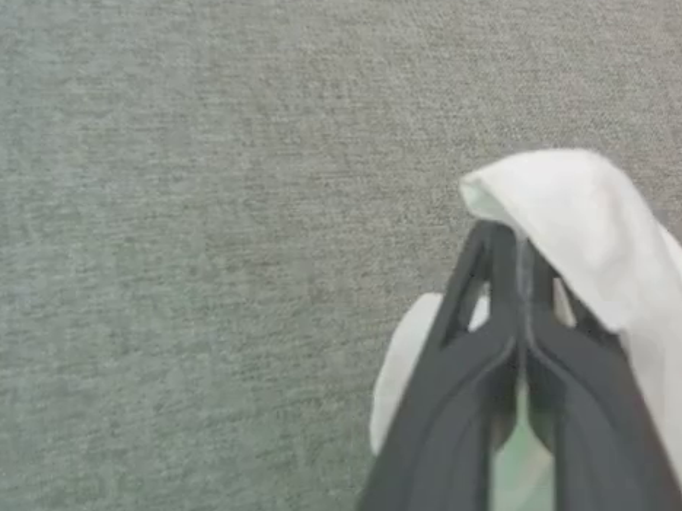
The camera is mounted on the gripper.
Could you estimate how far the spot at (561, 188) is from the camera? 3.4 inches
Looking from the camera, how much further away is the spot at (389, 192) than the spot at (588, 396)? 3.8 inches
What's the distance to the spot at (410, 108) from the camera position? 6.9 inches
